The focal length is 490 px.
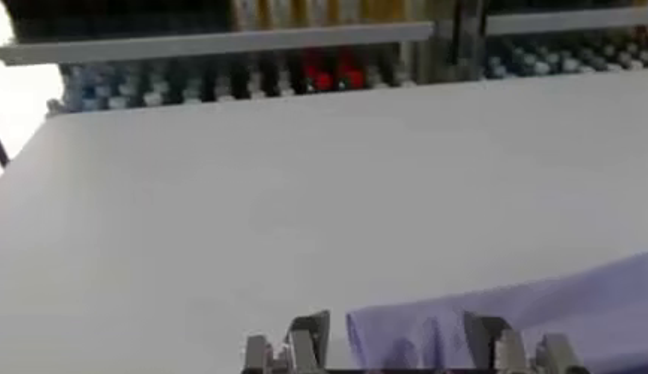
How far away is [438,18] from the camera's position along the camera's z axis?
108.7 centimetres

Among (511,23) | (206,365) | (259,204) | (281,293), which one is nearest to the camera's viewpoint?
(206,365)

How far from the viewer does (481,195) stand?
42.0 cm

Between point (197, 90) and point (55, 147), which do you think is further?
point (197, 90)

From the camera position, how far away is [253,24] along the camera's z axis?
107.3 centimetres

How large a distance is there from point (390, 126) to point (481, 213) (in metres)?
0.17

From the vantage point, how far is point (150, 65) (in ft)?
4.12

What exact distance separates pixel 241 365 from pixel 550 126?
16.14 inches

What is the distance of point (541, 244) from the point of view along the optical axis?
1.189ft

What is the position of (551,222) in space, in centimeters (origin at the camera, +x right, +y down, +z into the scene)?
(18.5, 2.8, 38.4)

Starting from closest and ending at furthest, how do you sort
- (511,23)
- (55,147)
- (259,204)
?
(259,204) → (55,147) → (511,23)

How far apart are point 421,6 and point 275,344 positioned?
0.97 m

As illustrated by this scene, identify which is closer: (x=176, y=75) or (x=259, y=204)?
(x=259, y=204)

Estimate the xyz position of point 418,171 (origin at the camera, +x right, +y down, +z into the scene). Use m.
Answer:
(0.089, -0.014, 0.453)

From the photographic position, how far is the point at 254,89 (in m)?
1.19

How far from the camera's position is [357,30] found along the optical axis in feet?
3.57

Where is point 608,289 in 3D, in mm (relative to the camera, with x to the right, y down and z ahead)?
(191, 69, 312)

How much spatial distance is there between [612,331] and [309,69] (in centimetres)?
101.0

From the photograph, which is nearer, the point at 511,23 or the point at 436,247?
the point at 436,247

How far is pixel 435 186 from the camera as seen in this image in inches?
17.07

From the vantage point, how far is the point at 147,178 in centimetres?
46.3

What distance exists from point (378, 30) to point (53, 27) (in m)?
0.66

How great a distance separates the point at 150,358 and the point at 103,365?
0.03 meters
